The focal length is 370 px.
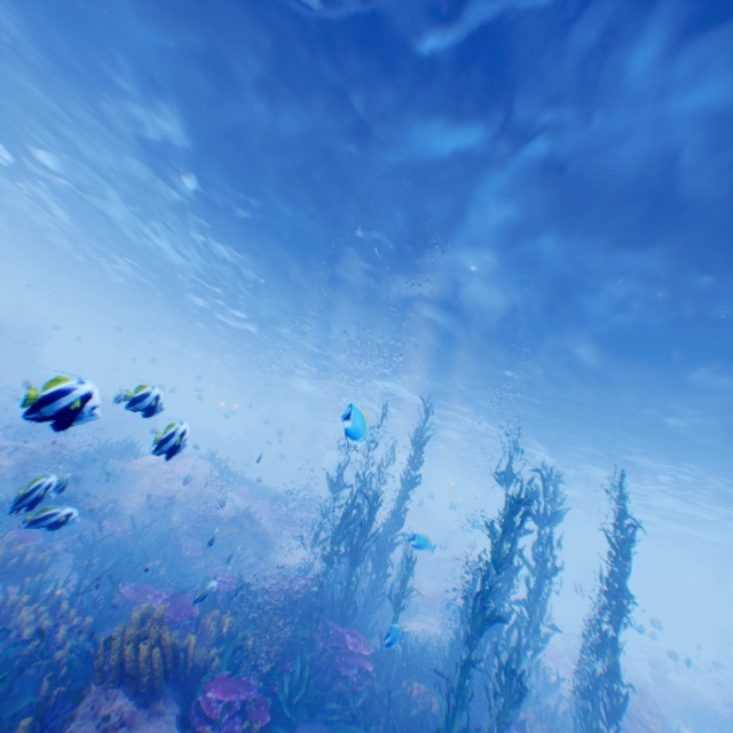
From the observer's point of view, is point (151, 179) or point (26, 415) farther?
point (151, 179)

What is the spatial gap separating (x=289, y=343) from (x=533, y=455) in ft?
71.0

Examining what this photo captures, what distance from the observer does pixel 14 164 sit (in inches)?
659

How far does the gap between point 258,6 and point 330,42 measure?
5.21ft

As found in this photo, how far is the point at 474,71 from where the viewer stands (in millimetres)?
7184

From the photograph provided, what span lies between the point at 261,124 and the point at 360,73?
345 cm

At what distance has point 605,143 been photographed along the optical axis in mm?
7531

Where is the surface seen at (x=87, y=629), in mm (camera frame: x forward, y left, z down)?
(7383, 5618, 5295)

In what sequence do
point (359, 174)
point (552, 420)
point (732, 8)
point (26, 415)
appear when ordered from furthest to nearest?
1. point (552, 420)
2. point (359, 174)
3. point (732, 8)
4. point (26, 415)

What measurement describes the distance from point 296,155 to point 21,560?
12.7 metres

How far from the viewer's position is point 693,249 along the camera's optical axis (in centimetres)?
894

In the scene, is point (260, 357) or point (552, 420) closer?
point (552, 420)

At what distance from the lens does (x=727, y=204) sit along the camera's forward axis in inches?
305

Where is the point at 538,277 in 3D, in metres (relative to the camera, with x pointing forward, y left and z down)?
(11.64, -5.47, -2.82)

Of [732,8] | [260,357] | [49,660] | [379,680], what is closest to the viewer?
[732,8]

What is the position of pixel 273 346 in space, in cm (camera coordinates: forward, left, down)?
(2812, 716, -154)

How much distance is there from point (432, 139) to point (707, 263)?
24.7 ft

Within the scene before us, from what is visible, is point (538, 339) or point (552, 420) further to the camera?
point (552, 420)

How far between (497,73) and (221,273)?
1613 centimetres

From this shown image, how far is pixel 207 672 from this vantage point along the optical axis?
20.2 ft

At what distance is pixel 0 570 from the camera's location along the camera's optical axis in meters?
8.86

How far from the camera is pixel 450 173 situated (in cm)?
939

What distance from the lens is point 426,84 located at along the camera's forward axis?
7691mm
